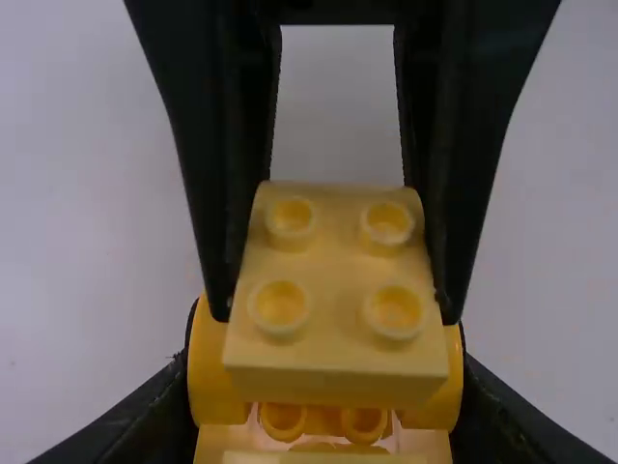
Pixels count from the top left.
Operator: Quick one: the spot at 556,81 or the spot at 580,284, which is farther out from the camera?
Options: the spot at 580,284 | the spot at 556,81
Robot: the spot at 556,81
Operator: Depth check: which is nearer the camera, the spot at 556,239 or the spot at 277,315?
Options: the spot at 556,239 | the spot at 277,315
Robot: the spot at 277,315
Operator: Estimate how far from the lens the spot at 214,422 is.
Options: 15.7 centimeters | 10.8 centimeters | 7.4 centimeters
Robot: 7.4 centimeters
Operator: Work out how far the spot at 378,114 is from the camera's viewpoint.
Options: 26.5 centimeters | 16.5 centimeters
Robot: 16.5 centimeters
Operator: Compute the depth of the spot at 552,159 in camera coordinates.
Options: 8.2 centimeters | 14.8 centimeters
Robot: 14.8 centimeters
